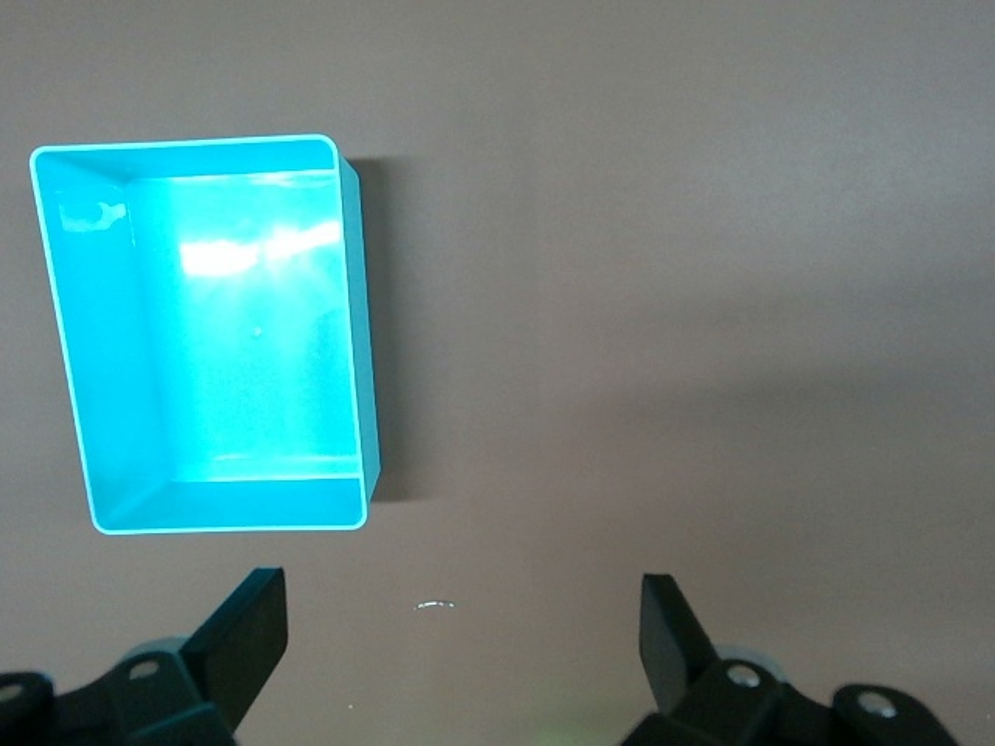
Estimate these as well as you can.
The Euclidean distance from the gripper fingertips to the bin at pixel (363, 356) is 408 millimetres.
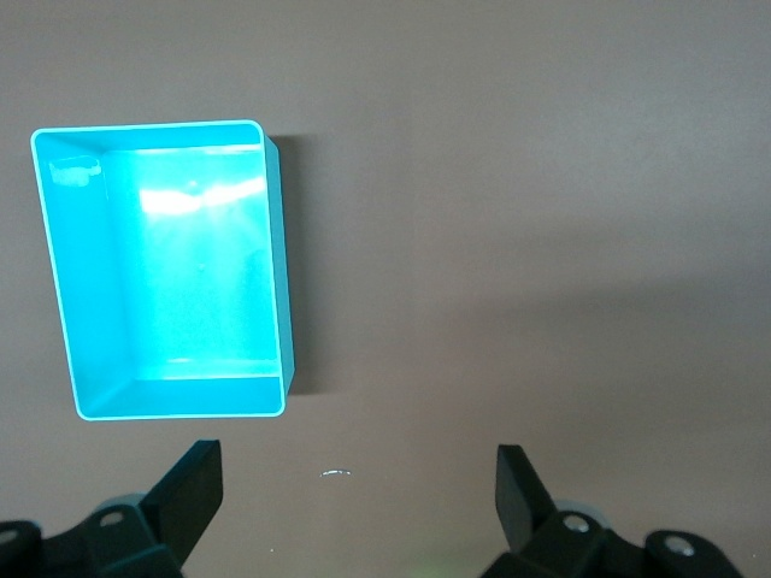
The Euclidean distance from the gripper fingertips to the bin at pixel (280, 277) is 426 millimetres.
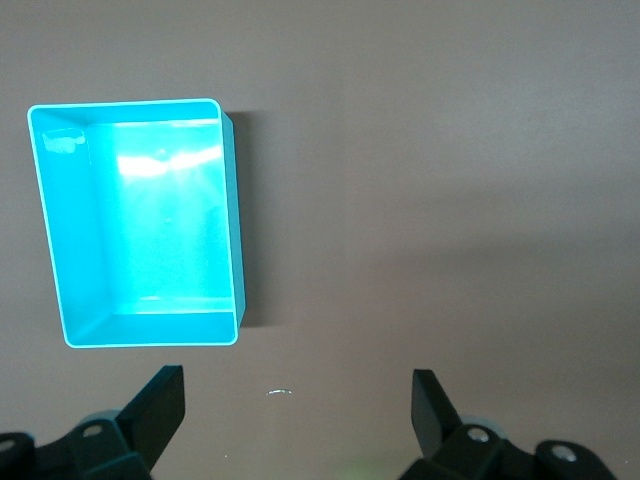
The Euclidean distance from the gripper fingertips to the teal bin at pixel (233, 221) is 418 millimetres.
